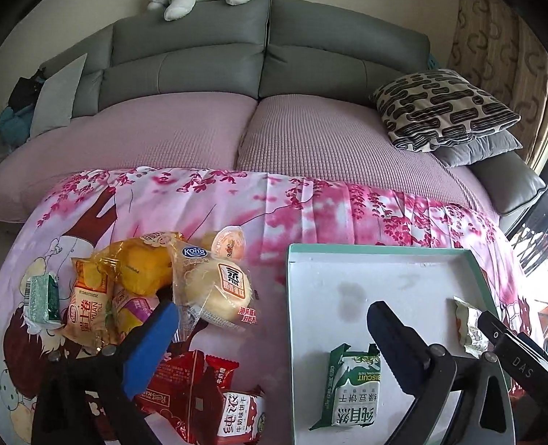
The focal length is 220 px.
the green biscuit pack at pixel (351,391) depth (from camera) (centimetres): 13
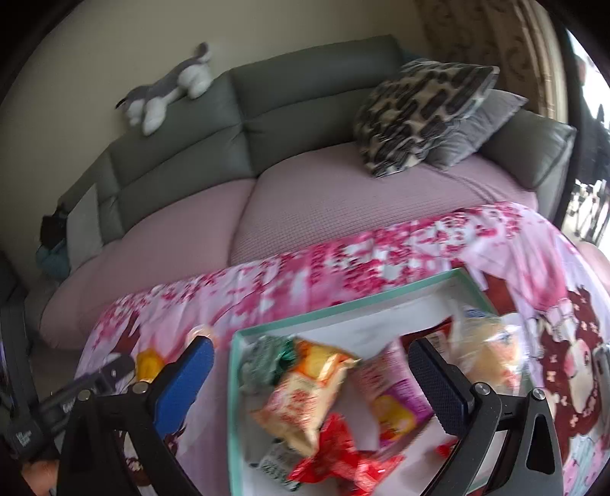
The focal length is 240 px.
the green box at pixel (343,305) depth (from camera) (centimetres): 26
